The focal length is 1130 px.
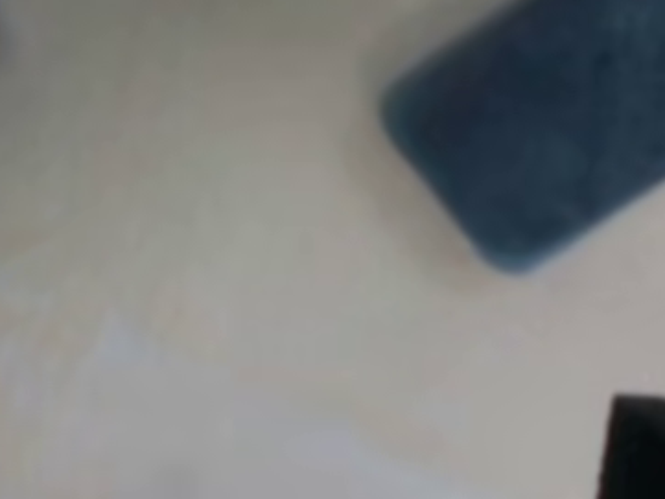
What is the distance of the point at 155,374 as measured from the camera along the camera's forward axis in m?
0.29

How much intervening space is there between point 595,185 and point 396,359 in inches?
2.61

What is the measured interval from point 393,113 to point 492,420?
8.0cm

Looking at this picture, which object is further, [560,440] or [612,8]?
[560,440]

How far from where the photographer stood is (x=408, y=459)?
284 mm

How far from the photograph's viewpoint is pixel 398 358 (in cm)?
28.1

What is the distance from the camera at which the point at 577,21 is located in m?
0.24

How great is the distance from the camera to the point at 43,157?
28.5 cm

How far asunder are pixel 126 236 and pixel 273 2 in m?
0.07

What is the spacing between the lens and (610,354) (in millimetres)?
274

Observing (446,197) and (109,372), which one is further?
(109,372)

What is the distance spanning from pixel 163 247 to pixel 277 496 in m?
0.07

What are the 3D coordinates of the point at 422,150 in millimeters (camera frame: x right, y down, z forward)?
(20, -22, 254)

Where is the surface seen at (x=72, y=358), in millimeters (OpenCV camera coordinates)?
(-68, 28, 292)

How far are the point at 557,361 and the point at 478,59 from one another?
0.08m

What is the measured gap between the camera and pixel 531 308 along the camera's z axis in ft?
0.90

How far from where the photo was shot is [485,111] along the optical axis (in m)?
0.25

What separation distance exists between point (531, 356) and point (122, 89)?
0.393 ft

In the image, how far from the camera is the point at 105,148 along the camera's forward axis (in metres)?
0.28

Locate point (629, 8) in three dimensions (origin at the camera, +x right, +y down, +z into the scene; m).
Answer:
(0.061, -0.050, 0.241)

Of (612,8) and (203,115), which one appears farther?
(203,115)
